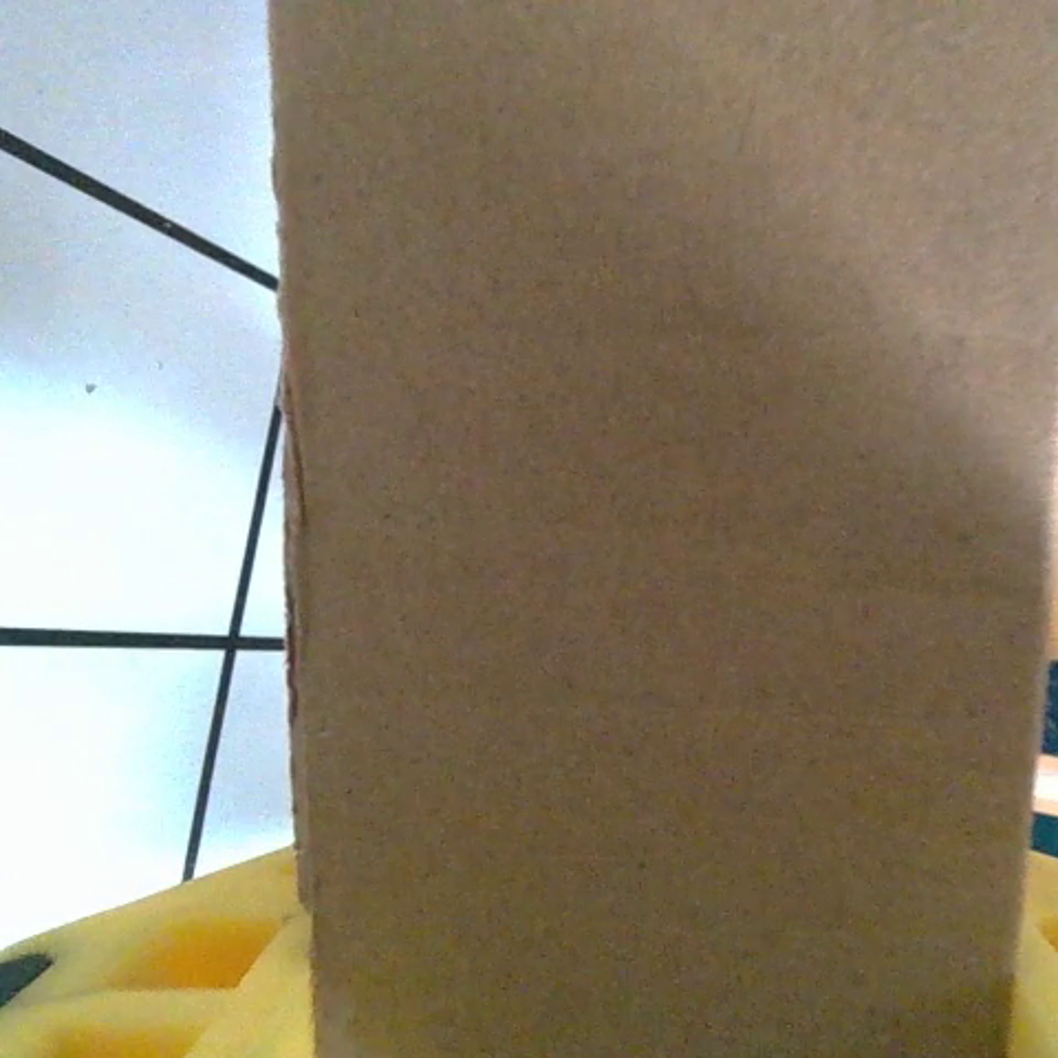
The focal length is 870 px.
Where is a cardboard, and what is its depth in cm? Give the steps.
Position in the image: (677, 298)
Edges: (289, 529), (1050, 529)
Apparent span = 1050 - 289 = 761 px
Actual span ≈ 4.9 cm
Distance from the camera = focal length · actual span / apparent span = 870 · 4.9 / 761 = 5.6 cm
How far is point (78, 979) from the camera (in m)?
0.060
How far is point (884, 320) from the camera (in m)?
0.053
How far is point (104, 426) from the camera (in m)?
0.201
